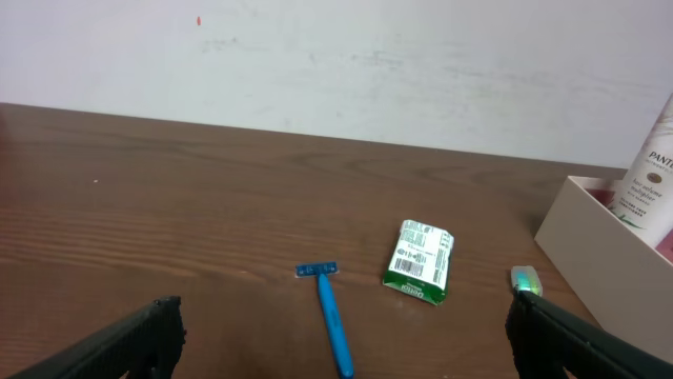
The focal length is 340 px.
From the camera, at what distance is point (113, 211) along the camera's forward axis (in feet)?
1.248

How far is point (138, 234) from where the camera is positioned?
0.352 meters

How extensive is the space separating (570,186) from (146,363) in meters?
0.415

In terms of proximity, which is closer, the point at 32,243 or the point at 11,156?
the point at 32,243

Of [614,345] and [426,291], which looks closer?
[614,345]

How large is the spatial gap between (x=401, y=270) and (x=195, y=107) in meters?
0.471

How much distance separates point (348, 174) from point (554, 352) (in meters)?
0.444

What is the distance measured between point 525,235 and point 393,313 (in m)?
0.232

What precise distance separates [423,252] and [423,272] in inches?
1.09

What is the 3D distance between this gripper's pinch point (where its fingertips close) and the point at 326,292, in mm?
207

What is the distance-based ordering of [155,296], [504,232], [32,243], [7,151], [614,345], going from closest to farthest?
[614,345]
[155,296]
[32,243]
[504,232]
[7,151]

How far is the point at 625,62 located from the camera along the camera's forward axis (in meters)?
0.558

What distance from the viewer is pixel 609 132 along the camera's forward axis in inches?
24.50

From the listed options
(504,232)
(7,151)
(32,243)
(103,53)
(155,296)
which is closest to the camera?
(155,296)

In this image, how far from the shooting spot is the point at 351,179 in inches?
19.74

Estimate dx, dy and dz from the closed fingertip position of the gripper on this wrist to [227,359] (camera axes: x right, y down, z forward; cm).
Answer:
(-8.2, 9.1, 15.5)

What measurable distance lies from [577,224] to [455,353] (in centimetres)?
19.6

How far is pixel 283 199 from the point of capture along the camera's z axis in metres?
0.437

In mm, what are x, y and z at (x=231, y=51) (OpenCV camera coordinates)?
(-173, -223, 545)

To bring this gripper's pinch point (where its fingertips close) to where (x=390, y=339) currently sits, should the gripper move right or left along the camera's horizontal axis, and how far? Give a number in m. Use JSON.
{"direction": "right", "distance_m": 0.043}

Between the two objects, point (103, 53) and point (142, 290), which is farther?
point (103, 53)

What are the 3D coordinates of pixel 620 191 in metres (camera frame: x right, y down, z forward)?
(0.270, 0.001, 0.324)

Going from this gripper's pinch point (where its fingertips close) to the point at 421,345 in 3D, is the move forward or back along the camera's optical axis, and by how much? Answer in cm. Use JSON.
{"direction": "forward", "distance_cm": 18.4}

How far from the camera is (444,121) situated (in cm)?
60.9

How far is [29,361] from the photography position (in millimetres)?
234

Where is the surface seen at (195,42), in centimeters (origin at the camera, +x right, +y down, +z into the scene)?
(-22.9, -23.4, 53.7)

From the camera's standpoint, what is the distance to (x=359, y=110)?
0.598 m
